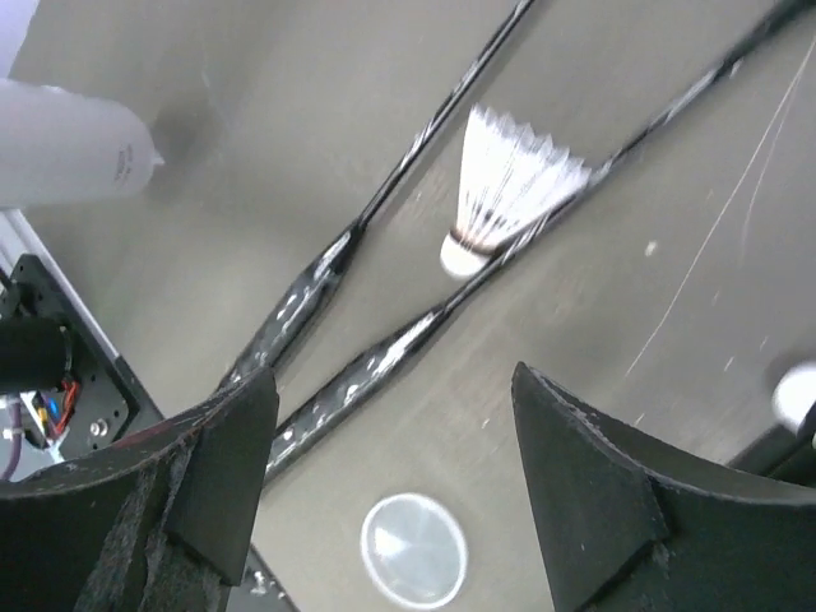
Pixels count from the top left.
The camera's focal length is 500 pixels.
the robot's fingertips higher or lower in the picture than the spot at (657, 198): lower
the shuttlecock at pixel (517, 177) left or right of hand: right
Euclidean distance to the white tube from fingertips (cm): 25.1
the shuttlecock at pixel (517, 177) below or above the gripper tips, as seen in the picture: above
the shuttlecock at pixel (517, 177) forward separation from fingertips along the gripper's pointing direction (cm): 10.9
